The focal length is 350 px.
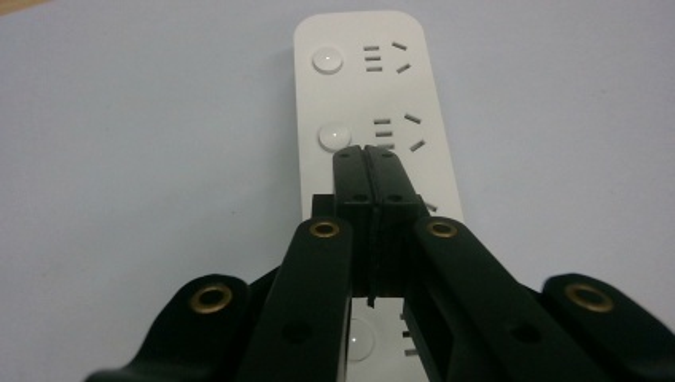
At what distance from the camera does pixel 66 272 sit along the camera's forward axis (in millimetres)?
165

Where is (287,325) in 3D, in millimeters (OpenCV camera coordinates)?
(-8, 21, 53)

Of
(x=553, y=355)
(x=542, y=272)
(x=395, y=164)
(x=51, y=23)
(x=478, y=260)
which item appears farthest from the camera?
(x=51, y=23)

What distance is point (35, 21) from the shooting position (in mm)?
219

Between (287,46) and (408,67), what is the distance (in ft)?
0.271

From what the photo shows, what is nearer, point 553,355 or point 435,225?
point 553,355

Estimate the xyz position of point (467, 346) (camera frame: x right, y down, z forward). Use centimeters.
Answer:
(2.1, 2.5, 5.5)

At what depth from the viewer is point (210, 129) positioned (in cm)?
19.3

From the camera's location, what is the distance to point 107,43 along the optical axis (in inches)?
8.41

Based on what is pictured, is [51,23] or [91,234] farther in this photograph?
[51,23]

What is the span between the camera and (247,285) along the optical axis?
6.4 centimetres

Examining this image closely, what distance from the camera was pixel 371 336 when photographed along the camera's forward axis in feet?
0.423

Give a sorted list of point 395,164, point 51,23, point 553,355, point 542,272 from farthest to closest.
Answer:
point 51,23 → point 542,272 → point 395,164 → point 553,355

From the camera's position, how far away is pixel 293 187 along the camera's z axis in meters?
0.181

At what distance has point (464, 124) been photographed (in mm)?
198

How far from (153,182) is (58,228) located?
5.1 centimetres

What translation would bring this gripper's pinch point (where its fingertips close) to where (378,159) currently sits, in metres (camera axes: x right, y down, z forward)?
(0.008, -0.005, 0.003)

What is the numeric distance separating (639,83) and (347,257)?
243 millimetres

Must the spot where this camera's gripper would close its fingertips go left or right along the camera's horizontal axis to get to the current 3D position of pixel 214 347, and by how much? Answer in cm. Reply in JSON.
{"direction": "left", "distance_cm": 2.3}

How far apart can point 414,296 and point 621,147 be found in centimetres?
19.0

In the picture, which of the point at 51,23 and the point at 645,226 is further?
the point at 51,23

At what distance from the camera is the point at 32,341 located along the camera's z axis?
155 mm

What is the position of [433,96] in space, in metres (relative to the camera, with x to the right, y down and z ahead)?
(0.046, -0.046, 0.167)

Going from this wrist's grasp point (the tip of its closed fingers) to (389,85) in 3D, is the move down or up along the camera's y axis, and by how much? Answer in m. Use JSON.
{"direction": "up", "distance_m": 0.047}

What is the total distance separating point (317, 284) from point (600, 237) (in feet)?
0.592

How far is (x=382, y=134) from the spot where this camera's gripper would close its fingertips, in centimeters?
5.8

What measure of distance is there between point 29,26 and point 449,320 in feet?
0.967
